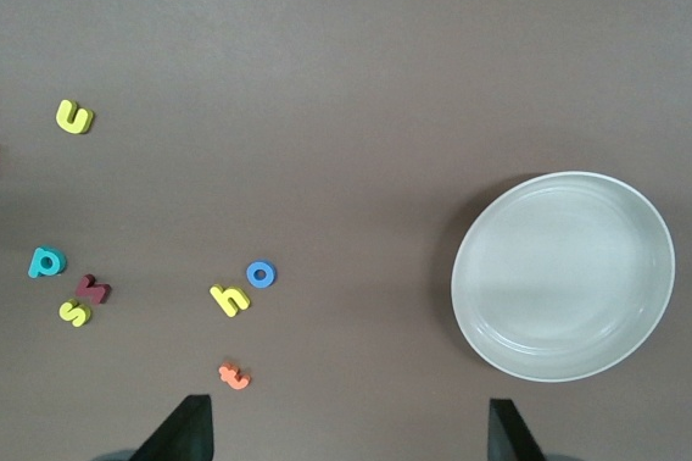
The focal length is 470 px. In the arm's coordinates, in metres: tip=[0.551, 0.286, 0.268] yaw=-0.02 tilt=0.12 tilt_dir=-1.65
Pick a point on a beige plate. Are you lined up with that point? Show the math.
Beige plate: at (563, 276)
Spot straight below the gripper: (372, 231)
Offset right in the picture: about 0.176 m
Offset up in the picture: about -0.043 m
Picture right, in the arm's axes = (cos(yaw), sin(yaw)) = (cos(-0.02), sin(-0.02)) = (1.000, -0.020)
Picture up, in the arm's axes = (-sin(yaw), cos(yaw)) = (0.020, 1.000)
Move = offset right * picture right + offset up * picture up = 0.176 * (1.000, -0.020) + (-0.043) * (0.020, 1.000) = (0.175, -0.047) m
New position = tip + move = (0.551, 0.286) + (0.175, -0.047) = (0.726, 0.239) m
Length of the move = sqrt(0.175^2 + (-0.047)^2) = 0.181 m
Lined up (within 0.02 m)? 0.181 >= 0.02, so no
